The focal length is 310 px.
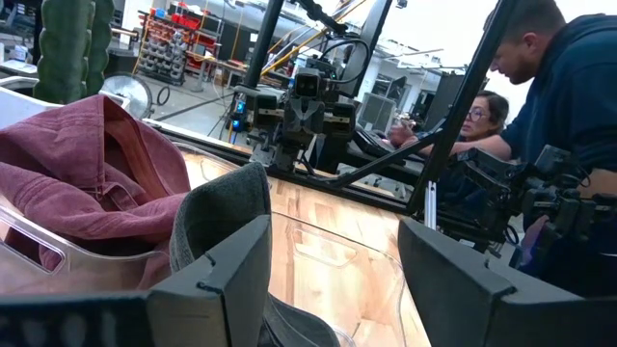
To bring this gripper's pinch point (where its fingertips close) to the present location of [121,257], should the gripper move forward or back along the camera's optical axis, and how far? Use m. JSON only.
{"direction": "forward", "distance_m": 0.144}

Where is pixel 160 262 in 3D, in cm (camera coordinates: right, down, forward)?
(-13.8, 7.9, 28.4)

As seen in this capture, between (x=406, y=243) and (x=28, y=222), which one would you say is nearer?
(x=406, y=243)

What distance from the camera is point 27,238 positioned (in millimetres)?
257

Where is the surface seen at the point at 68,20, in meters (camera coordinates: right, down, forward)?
(-0.274, -0.176, 0.349)

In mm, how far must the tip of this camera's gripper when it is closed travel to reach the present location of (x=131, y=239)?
248

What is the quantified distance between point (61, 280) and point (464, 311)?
0.968ft

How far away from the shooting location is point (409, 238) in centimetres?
9.7

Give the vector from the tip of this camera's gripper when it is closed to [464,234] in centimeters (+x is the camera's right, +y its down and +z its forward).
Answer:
(43.9, 15.2, 80.4)

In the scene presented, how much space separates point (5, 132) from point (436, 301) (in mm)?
355

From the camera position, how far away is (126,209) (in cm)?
32.8

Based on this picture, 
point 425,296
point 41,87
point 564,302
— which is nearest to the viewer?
point 564,302

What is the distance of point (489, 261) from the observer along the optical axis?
74mm

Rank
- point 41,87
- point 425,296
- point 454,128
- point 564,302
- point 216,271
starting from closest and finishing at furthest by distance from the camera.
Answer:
point 564,302, point 216,271, point 425,296, point 41,87, point 454,128

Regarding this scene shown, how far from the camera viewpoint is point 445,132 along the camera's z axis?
0.780 m

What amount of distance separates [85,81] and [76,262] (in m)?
0.251

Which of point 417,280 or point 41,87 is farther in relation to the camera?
point 41,87

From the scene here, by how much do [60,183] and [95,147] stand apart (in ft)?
0.142

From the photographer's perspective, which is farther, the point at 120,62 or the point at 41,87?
the point at 120,62

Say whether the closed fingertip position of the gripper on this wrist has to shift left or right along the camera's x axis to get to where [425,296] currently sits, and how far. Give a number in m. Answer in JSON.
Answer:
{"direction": "right", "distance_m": 0.022}

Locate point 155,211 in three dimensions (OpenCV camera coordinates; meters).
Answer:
(-0.146, 0.033, 0.291)

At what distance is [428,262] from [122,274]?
0.265 metres

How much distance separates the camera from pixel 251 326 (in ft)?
0.266

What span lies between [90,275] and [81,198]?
0.073 m

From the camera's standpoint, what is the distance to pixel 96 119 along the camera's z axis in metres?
0.282

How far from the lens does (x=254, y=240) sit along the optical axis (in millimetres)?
84

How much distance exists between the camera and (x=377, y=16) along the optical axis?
1.004 meters
